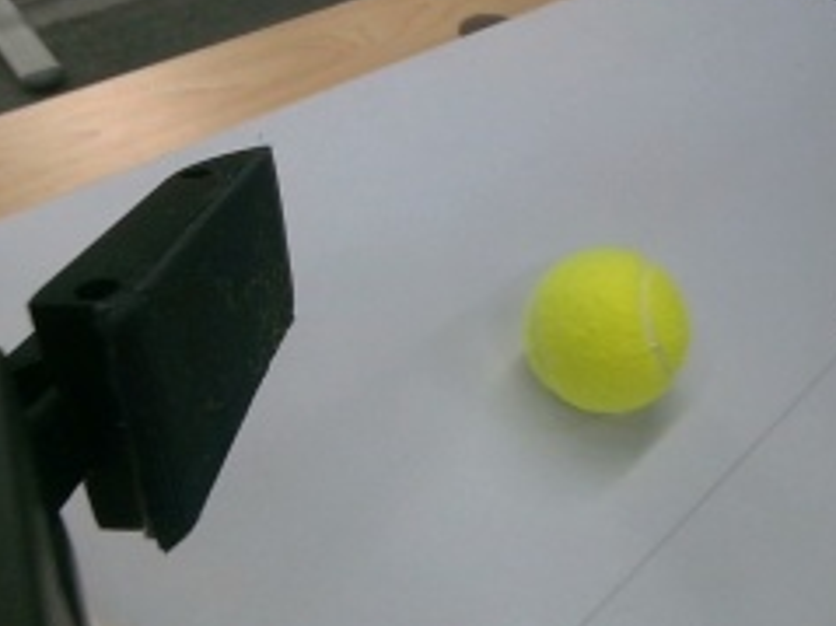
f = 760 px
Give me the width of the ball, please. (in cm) 6.4 cm
